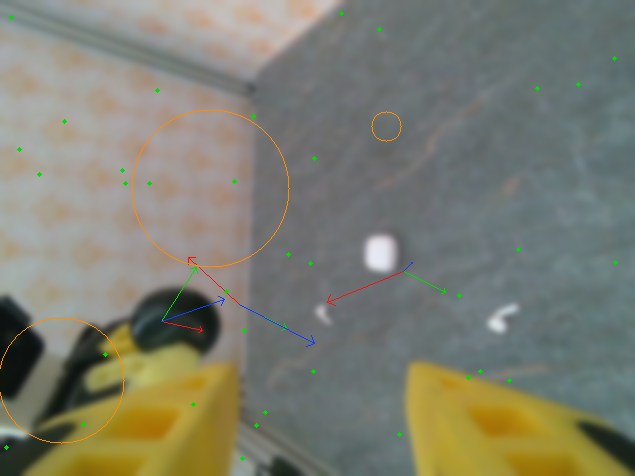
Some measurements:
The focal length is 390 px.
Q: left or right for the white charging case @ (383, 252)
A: right
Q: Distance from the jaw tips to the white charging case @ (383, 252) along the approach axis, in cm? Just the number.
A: 34.6
